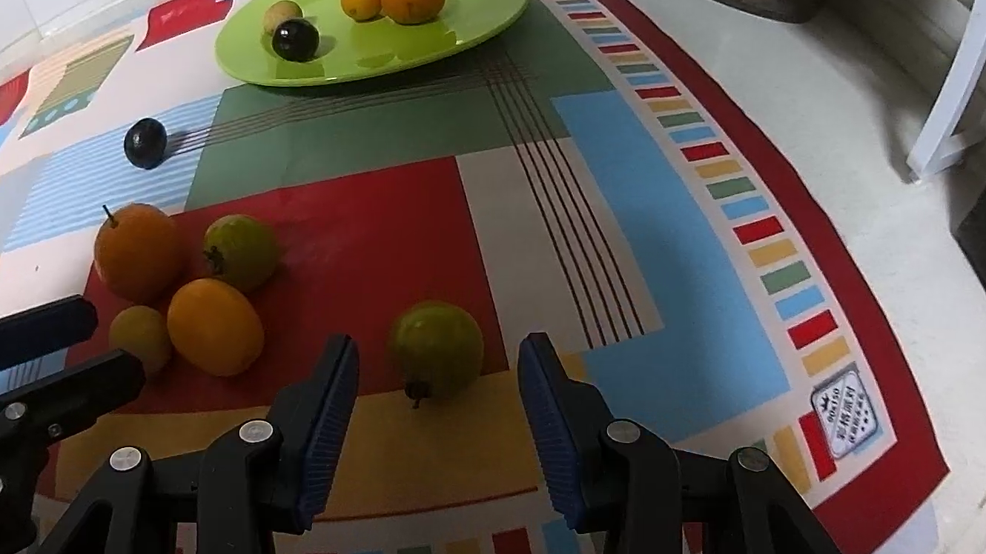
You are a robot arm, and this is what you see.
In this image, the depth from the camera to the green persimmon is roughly 14.9cm.
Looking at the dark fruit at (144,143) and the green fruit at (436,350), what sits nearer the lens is the green fruit.
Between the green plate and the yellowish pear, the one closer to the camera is the yellowish pear.
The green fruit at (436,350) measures 2.6cm across.
